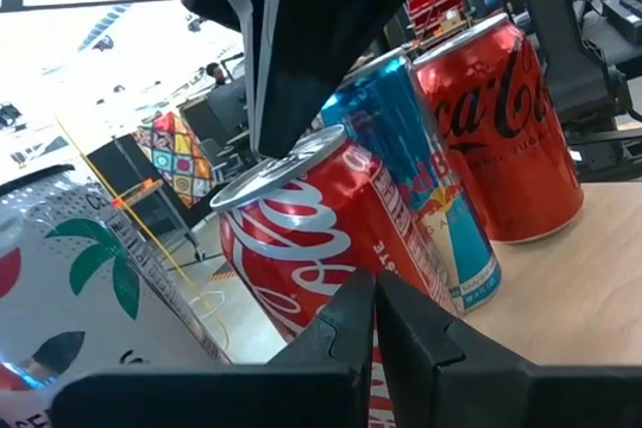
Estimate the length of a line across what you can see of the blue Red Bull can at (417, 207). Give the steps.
Real span: about 12.8 cm
Edges: (359, 74), (462, 310)
Span in pixels = sqrt((462 - 359)^2 + (310 - 74)^2) = 257 px
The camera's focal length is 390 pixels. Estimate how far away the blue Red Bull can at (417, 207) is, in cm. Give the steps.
Distance = focal length * real span / span in pixels = 390 * 12.8 / 257 = 19.4 cm
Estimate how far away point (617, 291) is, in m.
0.17
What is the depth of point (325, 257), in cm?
11.8
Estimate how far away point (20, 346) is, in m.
0.10
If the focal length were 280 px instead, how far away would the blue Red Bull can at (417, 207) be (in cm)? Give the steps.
Distance = focal length * real span / span in pixels = 280 * 12.8 / 257 = 13.9 cm
